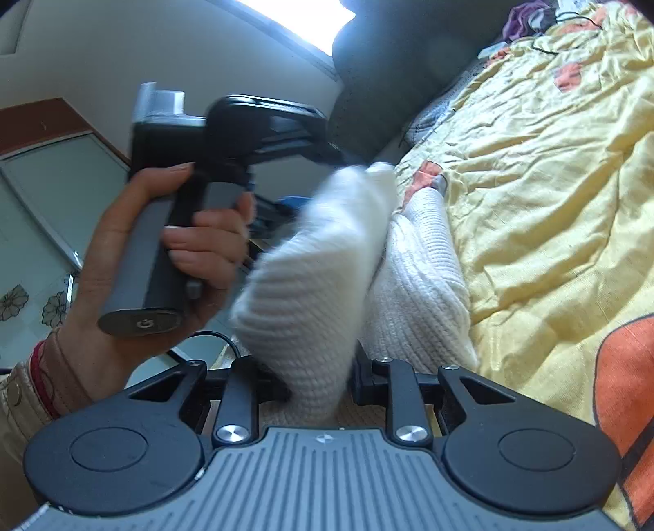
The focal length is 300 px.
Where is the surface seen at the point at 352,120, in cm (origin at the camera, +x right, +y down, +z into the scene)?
(14.5, -72.7, 132.0)

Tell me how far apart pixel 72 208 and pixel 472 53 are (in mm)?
2092

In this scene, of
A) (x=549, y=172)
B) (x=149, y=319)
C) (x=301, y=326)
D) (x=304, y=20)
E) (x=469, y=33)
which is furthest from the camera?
(x=304, y=20)

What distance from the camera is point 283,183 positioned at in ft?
5.013

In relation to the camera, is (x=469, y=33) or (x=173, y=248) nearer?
(x=173, y=248)

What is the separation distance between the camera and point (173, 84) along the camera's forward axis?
4.447ft

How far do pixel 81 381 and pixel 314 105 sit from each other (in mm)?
1512

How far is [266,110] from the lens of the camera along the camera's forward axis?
173mm

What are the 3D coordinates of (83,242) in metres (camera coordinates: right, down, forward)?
(-1.092, -0.137, 1.075)

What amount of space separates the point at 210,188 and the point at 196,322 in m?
0.085

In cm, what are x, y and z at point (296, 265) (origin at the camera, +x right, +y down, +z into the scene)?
(-0.7, -0.2, 8.7)

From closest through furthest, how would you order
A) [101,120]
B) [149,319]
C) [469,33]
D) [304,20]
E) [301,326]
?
1. [301,326]
2. [149,319]
3. [469,33]
4. [304,20]
5. [101,120]

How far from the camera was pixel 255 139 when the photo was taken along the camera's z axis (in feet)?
0.609

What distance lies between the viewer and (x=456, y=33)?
1.006 m

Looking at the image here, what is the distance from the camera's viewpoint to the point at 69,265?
3.224 feet

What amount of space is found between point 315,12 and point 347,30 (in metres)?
0.233

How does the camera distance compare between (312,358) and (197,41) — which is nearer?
(312,358)

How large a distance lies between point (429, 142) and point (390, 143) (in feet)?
2.818

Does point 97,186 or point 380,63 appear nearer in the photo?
point 380,63

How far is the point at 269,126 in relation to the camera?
0.184 metres

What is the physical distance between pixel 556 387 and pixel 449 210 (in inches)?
8.80

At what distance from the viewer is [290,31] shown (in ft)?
3.855

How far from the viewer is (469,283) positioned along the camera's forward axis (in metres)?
0.178
